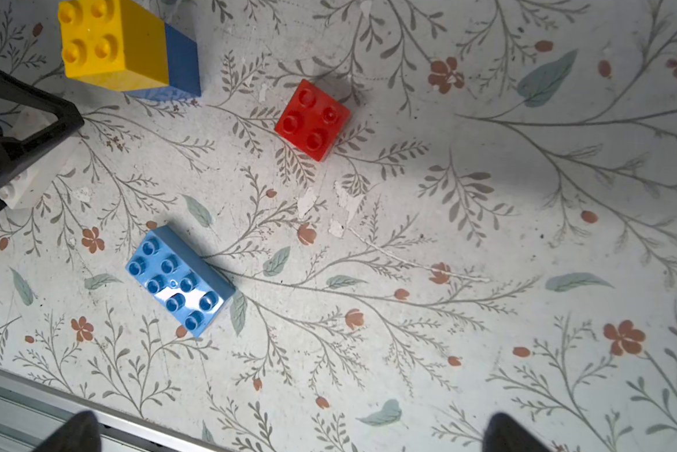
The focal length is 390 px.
If the blue brick seen at x=167, y=268 were nudged slightly to the right in the image, would the gap between it and the red square brick seen at x=314, y=118 in the photo shrink? yes
A point one quarter of the way from the blue brick seen at x=167, y=268 toward the red square brick seen at x=314, y=118 lies on which side of the blue brick seen at x=167, y=268, right or left? right
Would a gripper nudging the yellow brick seen at x=113, y=36 straight to the image's vertical midline push it right or left? right
Relative to the yellow brick seen at x=113, y=36, is the camera's pointing error a leftward one? no
